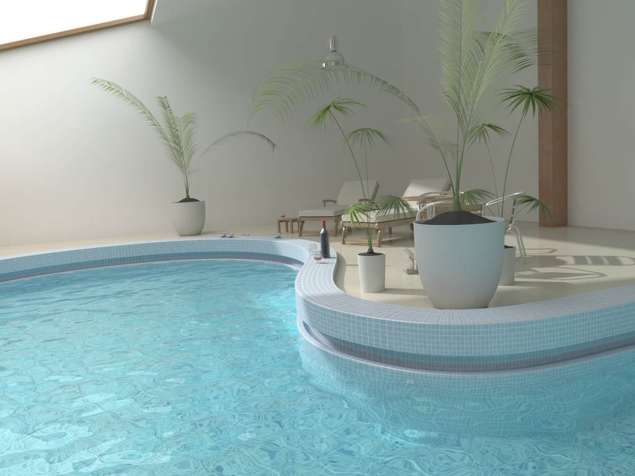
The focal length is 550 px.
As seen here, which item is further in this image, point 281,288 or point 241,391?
point 281,288

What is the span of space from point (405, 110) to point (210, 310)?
29.6ft

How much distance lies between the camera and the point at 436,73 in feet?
38.6

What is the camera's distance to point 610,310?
3.62 meters

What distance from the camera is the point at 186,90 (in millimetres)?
11306

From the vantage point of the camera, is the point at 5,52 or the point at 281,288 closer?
the point at 281,288

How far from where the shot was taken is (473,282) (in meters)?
3.85

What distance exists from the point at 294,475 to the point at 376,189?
821 cm

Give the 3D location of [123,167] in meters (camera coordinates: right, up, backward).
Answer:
(-3.89, 1.42, -11.00)

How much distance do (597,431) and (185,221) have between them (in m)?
8.70

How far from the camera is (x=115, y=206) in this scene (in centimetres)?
1102

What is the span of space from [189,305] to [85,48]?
283 inches

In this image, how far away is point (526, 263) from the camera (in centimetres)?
571

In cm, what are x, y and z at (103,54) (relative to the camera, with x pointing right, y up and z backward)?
(-417, 358, -1070)

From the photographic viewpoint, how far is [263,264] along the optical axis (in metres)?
8.18

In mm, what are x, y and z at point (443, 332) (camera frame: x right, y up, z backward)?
(787, -589, -3428)

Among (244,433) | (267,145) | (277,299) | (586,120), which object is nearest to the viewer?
(244,433)

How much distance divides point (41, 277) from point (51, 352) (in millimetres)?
4202

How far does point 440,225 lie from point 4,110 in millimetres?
9492

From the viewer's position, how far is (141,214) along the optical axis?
11212 mm

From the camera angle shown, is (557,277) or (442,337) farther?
(557,277)

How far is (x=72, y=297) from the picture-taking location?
259 inches

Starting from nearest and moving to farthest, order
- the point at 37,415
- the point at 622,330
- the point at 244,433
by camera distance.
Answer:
the point at 244,433, the point at 37,415, the point at 622,330
